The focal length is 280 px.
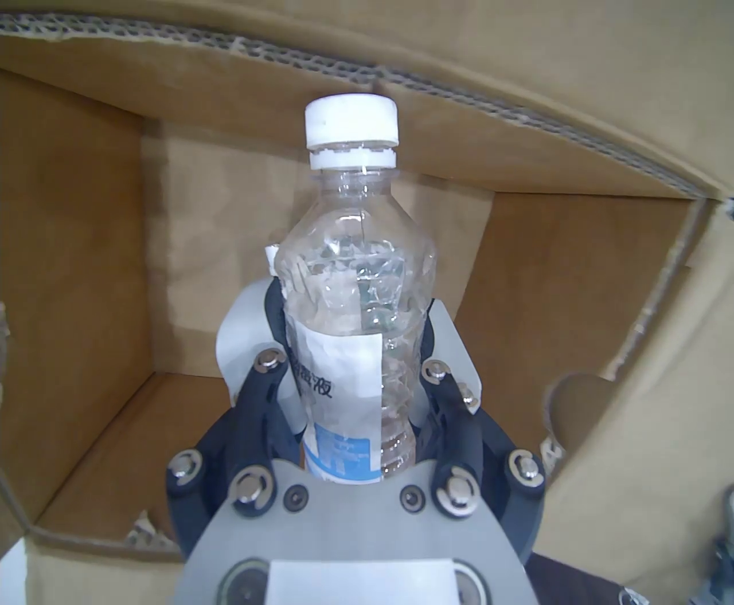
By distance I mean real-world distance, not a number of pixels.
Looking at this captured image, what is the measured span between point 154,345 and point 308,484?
27.3cm

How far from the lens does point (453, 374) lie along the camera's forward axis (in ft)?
0.308

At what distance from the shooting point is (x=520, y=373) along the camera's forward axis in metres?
0.200

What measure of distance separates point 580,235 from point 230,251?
0.264 meters

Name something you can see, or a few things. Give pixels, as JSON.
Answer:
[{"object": "clear plastic bottle", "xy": [359, 320]}]

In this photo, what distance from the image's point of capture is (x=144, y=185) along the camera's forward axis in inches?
8.21

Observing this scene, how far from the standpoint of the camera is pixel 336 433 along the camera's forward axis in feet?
0.367

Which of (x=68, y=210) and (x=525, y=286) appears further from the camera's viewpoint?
(x=525, y=286)

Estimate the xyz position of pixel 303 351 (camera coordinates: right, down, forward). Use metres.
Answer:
(-0.020, 0.017, 0.103)

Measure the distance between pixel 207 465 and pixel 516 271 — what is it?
0.239 m

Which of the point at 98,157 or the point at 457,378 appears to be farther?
the point at 98,157

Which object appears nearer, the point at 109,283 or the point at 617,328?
the point at 617,328

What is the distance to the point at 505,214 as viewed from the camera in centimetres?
24.6

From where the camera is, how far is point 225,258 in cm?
24.2

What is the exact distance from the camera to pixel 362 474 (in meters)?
0.119

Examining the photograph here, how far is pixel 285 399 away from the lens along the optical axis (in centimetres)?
9.5

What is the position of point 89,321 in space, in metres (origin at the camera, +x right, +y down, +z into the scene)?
(-0.184, 0.010, 0.178)

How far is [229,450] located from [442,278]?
0.861 ft
